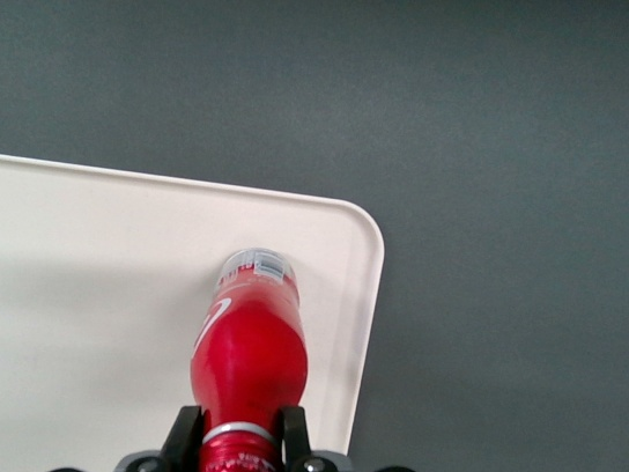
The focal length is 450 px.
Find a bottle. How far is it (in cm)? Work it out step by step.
Location: (246, 359)
Opposite edges: (194, 395), (300, 396)
Size in pixels = sqrt((300 - 194)**2 + (396 - 395)**2) = 106 px
Real size ~ 3.9 cm
Depth = focal length * real size / size in pixels = 450 * 3.9 / 106 = 16.6 cm
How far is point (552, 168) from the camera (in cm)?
29.7
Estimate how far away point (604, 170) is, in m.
0.298
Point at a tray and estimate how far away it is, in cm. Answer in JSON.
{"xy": [41, 301], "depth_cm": 30.9}
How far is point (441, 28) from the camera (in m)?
0.280
